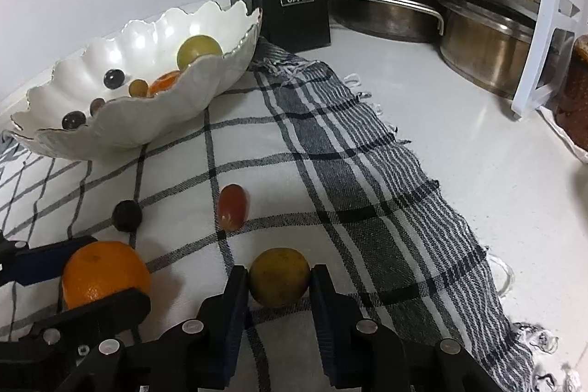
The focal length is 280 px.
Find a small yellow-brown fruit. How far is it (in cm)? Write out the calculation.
Position in the image: (280, 277)
Edge pixels: (279, 247), (279, 308)
Size in the image = 308 − 247 = 61 px
Actual size ≈ 2.6 cm
Distance = focal length × actual size / size in the image = 280 × 2.6 / 61 = 11.9 cm
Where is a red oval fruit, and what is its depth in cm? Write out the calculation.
Position in the image: (233, 205)
Edge pixels: (233, 184), (233, 232)
Size in the image = 232 − 184 = 48 px
Actual size ≈ 2.8 cm
Distance = focal length × actual size / size in the image = 280 × 2.8 / 48 = 16.3 cm
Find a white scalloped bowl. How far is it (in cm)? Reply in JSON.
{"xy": [145, 124], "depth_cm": 17.7}
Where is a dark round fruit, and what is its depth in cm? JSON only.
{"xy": [128, 215], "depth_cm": 16.4}
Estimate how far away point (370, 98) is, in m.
0.237
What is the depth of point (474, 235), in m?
0.131
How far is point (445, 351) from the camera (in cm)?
6.2
